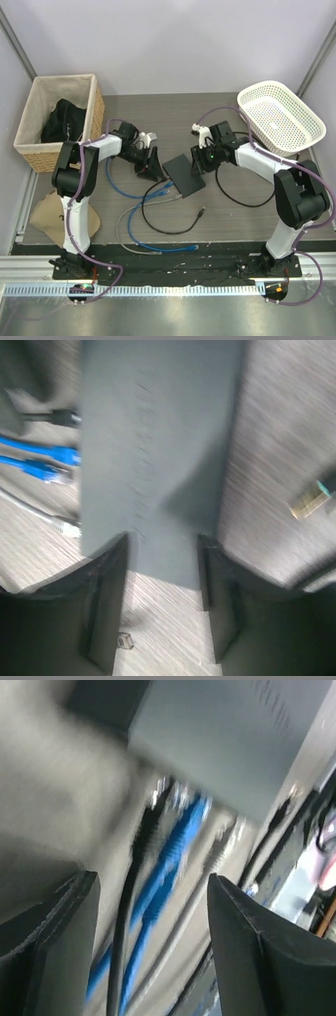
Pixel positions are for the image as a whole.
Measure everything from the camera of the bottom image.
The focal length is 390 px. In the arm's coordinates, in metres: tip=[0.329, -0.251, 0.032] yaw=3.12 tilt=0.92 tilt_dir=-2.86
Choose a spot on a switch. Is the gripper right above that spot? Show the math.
Switch: pixel (235, 694)
Going straight down, the gripper lands at: (108, 855)
Gap right in the picture ≈ 0.043 m
Gap up in the picture ≈ 0.062 m
Picture right, in the arm's axes = (cos(yaw), sin(yaw)) = (cos(3.12), sin(3.12)) = (-1.000, 0.022)
Picture up, in the arm's axes = (-sin(yaw), cos(yaw)) = (-0.022, -1.000)
Move = gap right × picture right + gap up × picture up = 0.043 × (-1.000, 0.022) + 0.062 × (-0.022, -1.000) = (-0.044, -0.061) m
Goal = tip + move = (0.329, -0.251) + (-0.044, -0.061) = (0.285, -0.312) m
Distance to move = √((-0.044)² + (-0.061)²) = 0.075 m
Lined up (within 0.02 m)? 0.075 ≥ 0.02, so no
